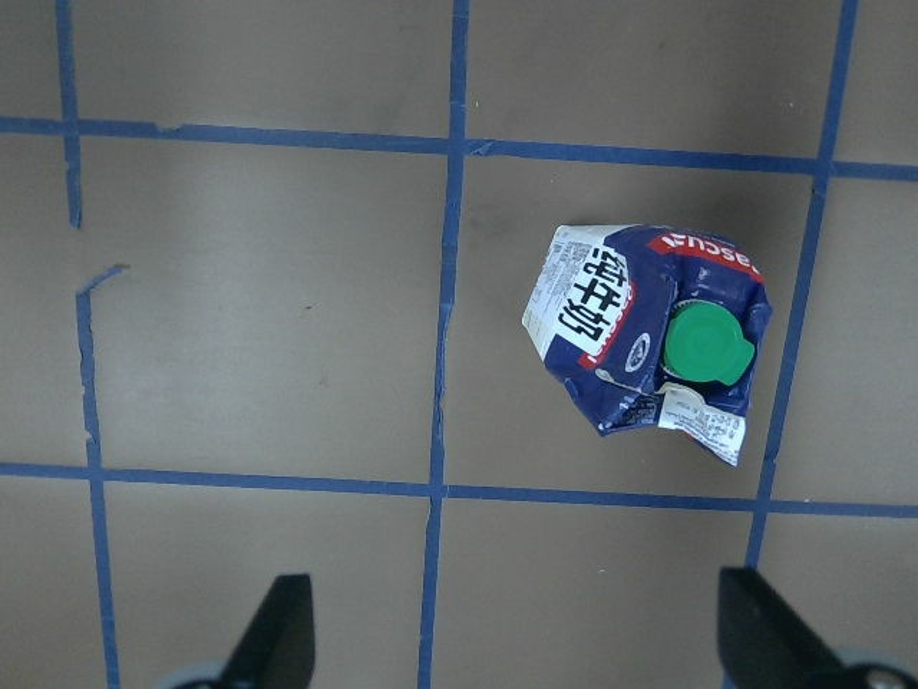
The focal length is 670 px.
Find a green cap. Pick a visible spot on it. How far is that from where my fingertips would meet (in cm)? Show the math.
Where the fingertips would meet: pixel (511, 584), depth ~ 16.0 cm
Green cap: pixel (706, 348), depth ~ 25.9 cm
Forward = object depth - fingertip depth = 25.9 - 16.0 = 9.9 cm
Right of the fingertips ~ 8.3 cm
Down from the fingertips ~ -5.6 cm
Total distance = sqrt(forward**2 + right**2 + down**2) = sqrt(9.9**2 + 8.3**2 + (-5.6)**2) = 14.1 cm
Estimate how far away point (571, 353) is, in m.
0.32
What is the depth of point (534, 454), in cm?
47.3
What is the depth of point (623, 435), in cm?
47.0
